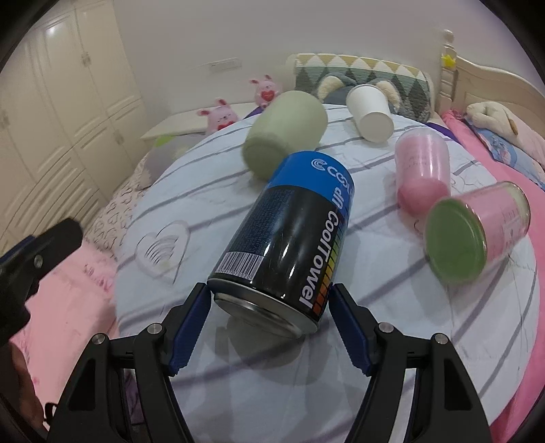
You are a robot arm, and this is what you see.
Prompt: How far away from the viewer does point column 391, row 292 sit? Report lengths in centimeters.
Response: 12.8

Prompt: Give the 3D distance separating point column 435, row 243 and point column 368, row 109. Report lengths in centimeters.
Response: 20.5

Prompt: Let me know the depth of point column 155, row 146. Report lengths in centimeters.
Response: 104.9

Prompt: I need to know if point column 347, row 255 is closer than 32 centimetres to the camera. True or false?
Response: True

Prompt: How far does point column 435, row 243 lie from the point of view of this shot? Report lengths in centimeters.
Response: 12.7

